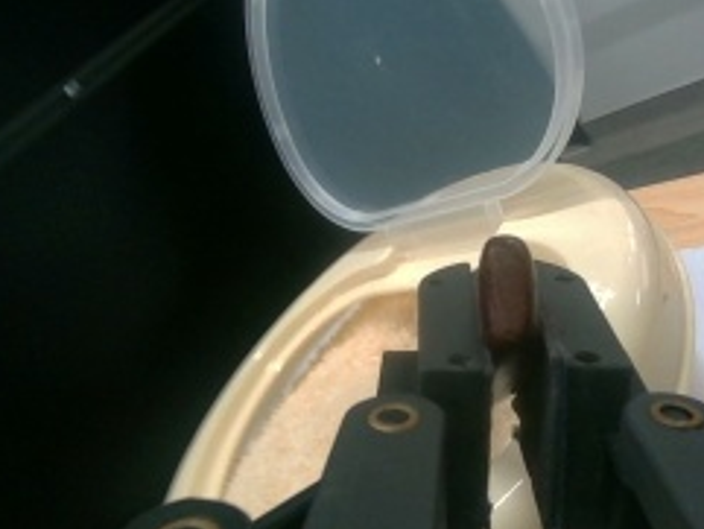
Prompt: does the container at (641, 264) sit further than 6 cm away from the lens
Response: yes

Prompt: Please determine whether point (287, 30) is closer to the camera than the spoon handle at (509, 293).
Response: no

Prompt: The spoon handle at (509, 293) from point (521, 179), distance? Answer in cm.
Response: approx. 12.6 cm

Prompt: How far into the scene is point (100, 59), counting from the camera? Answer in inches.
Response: approx. 49.4 in

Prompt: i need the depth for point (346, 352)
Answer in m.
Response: approx. 0.274 m

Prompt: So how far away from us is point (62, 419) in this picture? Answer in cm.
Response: approx. 116.9 cm

